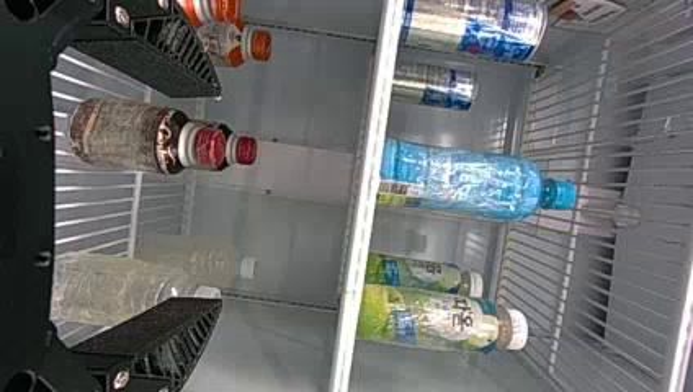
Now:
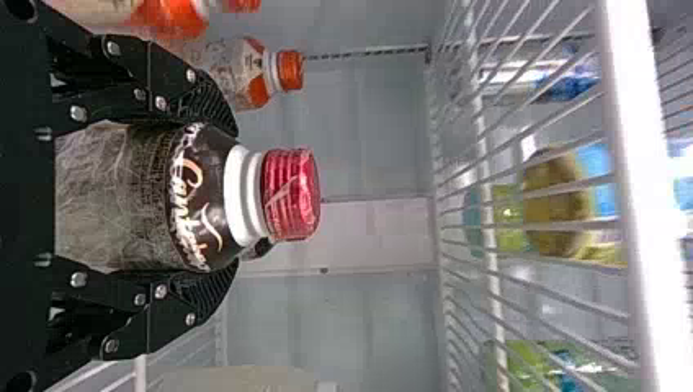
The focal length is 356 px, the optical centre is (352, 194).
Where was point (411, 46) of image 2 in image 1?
[363, 37]
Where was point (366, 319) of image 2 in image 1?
[292, 231]
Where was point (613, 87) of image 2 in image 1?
[368, 121]
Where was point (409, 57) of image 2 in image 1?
[361, 45]
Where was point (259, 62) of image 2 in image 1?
[238, 37]
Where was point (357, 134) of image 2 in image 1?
[311, 96]
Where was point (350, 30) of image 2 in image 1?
[316, 17]
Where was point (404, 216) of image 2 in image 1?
[333, 164]
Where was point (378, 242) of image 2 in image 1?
[311, 179]
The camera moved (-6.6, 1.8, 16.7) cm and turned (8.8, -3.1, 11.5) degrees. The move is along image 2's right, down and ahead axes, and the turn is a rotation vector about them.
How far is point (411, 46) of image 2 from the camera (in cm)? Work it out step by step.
Match in image 1: (363, 37)
Lens distortion: small
Corrected for the turn = (363, 37) rotated by (-8.8, 3.1, -11.5) degrees = (357, 97)
Parallax in x = 357 - 411 = -54 px
Pixels from centre = 357 - 352 = 5 px
Depth = (focal length * move right - pixels from centre * move ahead) / parallax = (356 * (-6.6) - 5 * 16.7) / (-54) = (-2349.6 - 83.5) / (-54) = -2433.1 / (-54) = 45.1 cm
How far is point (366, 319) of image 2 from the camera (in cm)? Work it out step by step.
Match in image 1: (292, 231)
Lens distortion: small
Corrected for the turn = (292, 231) rotated by (-8.8, 3.1, -11.5) degrees = (324, 296)
Parallax in x = 324 - 366 = -42 px
Pixels from centre = 324 - 352 = -28 px
Depth = (focal length * move right - pixels from centre * move ahead) / parallax = (356 * (-6.6) - (-28) * 16.7) / (-42) = (-2349.6 - (-467.6)) / (-42) = -1882 / (-42) = 44.8 cm
